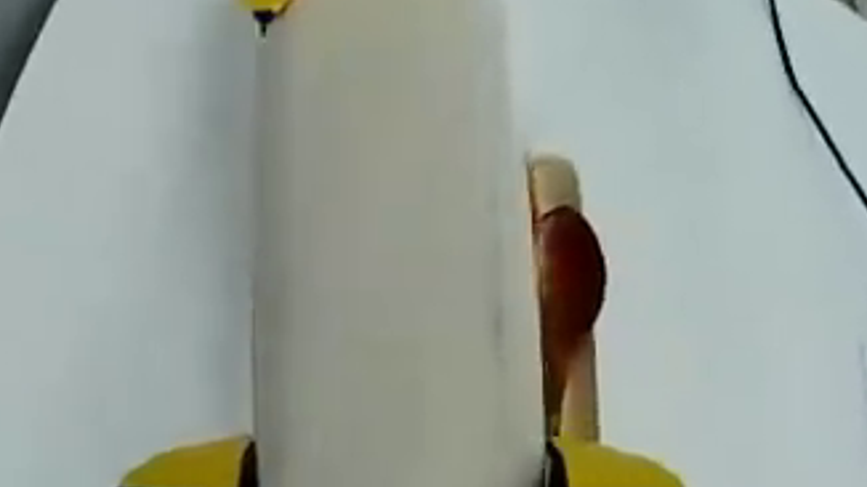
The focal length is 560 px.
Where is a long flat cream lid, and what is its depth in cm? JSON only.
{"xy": [394, 373], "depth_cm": 9.4}
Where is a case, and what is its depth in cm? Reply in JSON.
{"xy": [570, 294], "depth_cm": 23.0}
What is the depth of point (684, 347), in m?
0.27
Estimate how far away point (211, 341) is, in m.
0.21
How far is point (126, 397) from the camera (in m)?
0.19
